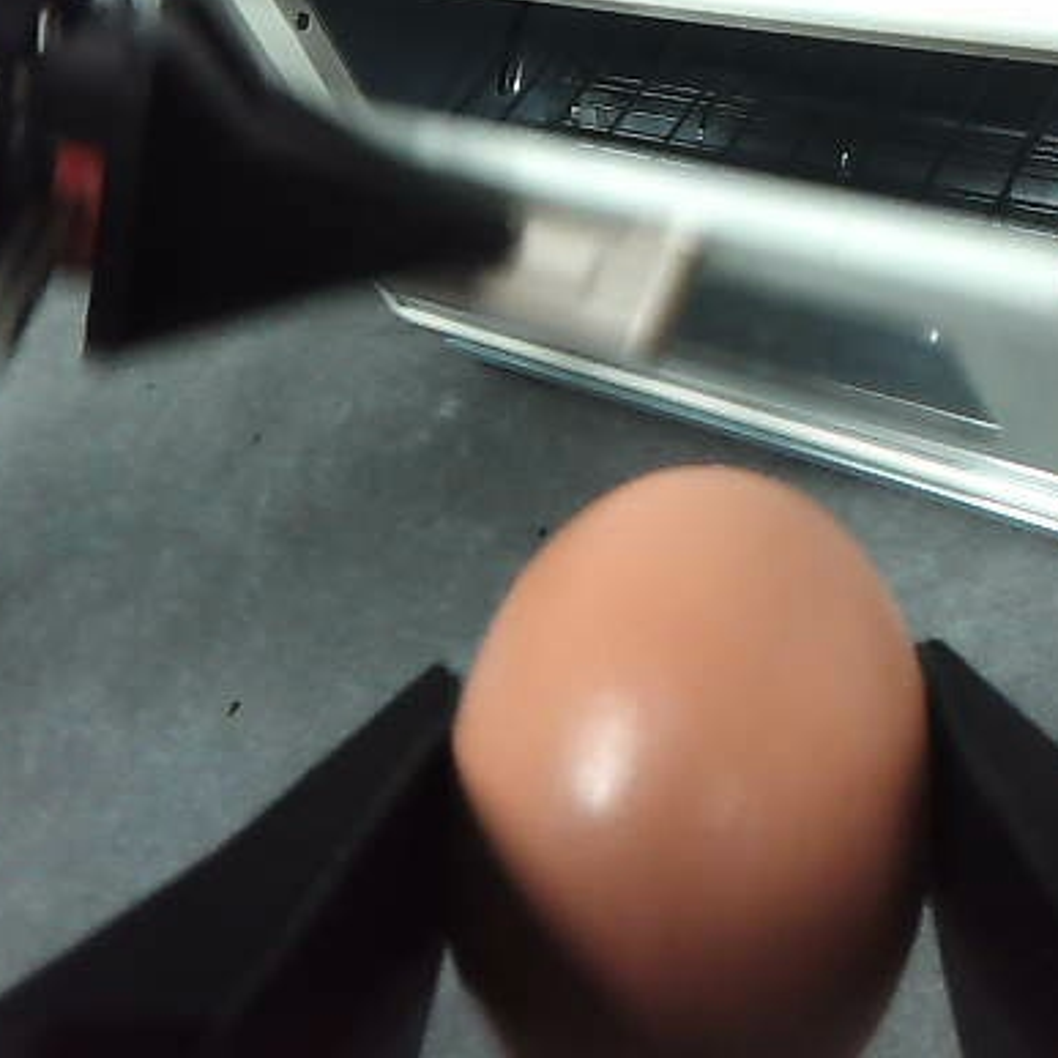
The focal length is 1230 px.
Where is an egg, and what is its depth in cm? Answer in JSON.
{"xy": [693, 723], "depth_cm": 9.2}
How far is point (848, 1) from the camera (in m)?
0.253
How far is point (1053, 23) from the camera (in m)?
0.233
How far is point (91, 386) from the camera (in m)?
0.557
